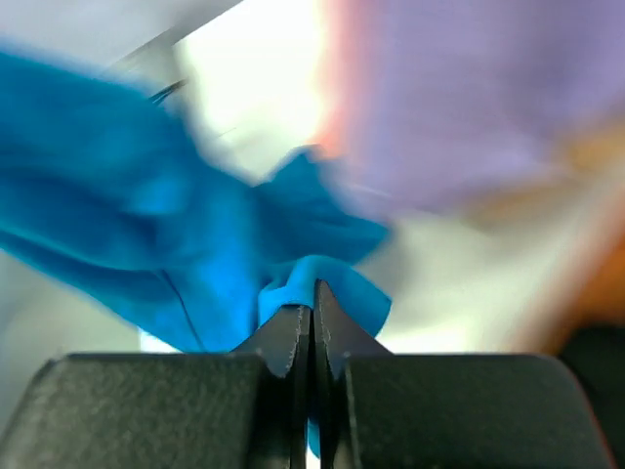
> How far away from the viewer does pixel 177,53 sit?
About 753 millimetres from the camera.
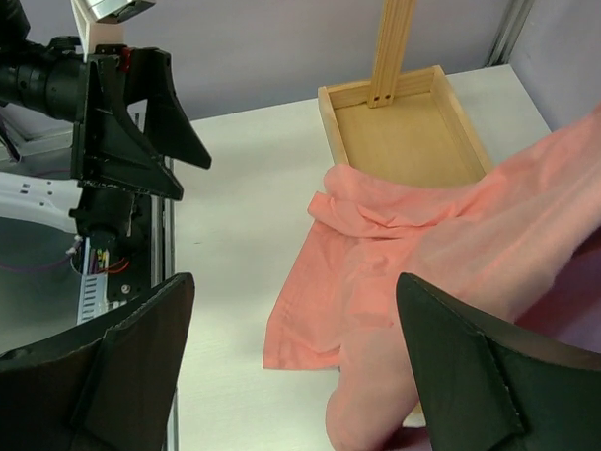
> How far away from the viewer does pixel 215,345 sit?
About 573 millimetres from the camera.
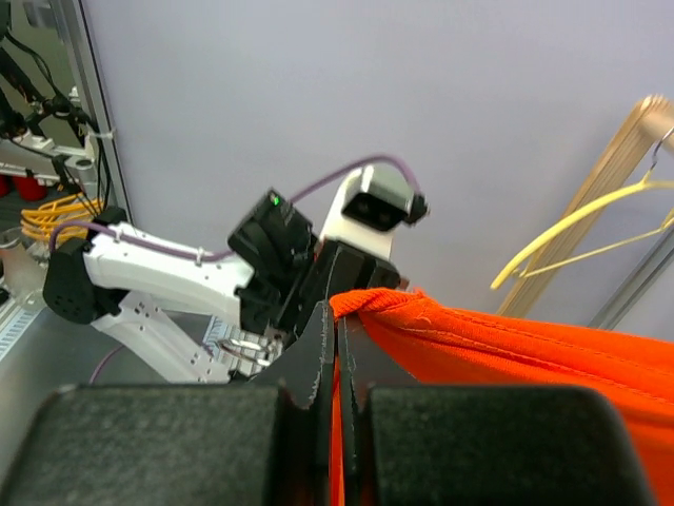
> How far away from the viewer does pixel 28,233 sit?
About 975 millimetres from the camera.
